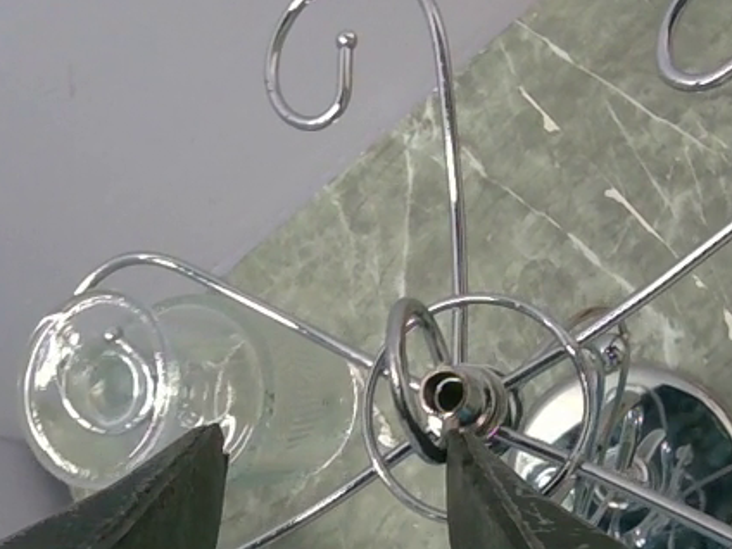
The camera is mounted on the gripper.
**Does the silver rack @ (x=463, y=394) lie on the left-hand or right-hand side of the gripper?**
right

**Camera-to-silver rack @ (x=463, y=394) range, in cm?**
~16.9 cm

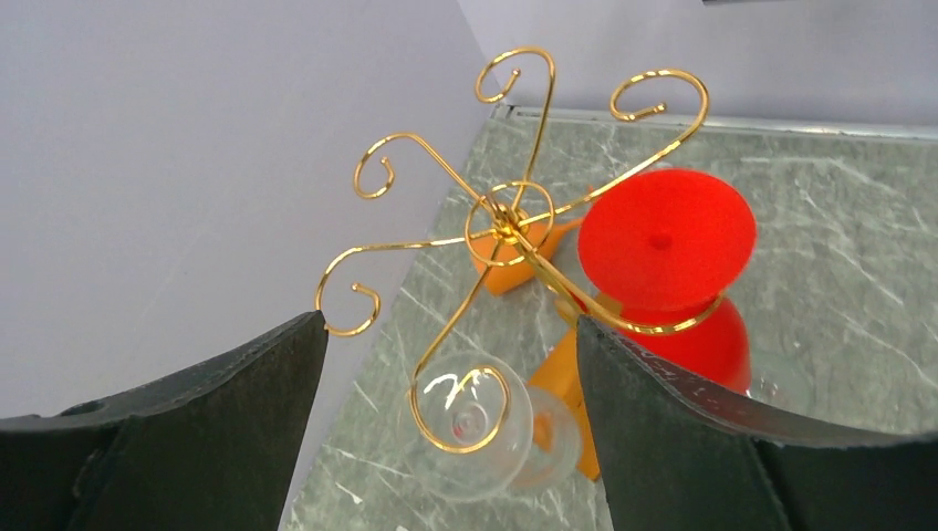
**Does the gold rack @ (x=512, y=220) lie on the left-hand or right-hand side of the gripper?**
right

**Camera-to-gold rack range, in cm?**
~28.1 cm

